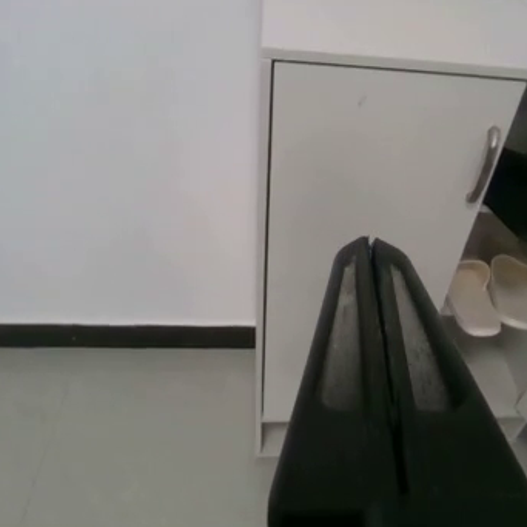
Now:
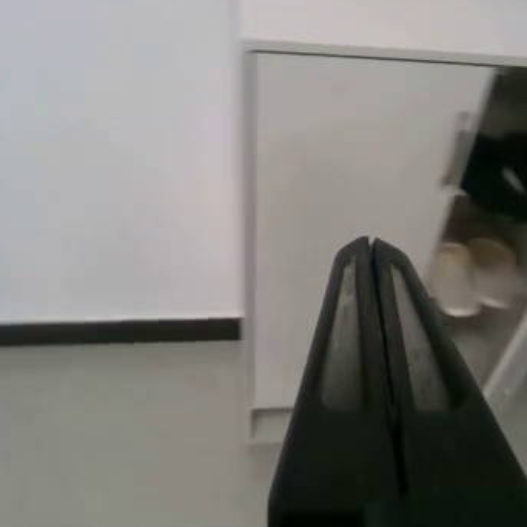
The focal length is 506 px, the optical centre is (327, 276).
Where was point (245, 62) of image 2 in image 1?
[266, 70]
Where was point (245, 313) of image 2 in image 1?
[258, 321]
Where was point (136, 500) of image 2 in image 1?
[141, 510]
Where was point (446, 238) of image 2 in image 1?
[466, 255]
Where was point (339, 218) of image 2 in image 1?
[357, 233]
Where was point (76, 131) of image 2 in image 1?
[95, 135]
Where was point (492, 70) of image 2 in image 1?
[523, 84]
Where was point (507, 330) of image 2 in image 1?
out of view
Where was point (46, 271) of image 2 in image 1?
[62, 274]
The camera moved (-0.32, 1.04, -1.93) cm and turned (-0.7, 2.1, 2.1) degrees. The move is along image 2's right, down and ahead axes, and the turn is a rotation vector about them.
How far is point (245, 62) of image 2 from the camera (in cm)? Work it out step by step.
Same point in image 1: (266, 70)
Lens distortion: small
Corrected for the turn = (266, 70) rotated by (0.7, -2.1, -2.1) degrees = (239, 64)
Disparity in x = 239 - 245 = -6 px, too small to triangulate
Depth ≈ 38.1 cm
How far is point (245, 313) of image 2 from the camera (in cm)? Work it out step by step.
Same point in image 1: (258, 321)
Lens distortion: small
Corrected for the turn = (258, 321) rotated by (0.7, -2.1, -2.1) degrees = (241, 318)
Disparity in y = 318 - 313 = 5 px, too small to triangulate
Depth ≈ 56.5 cm
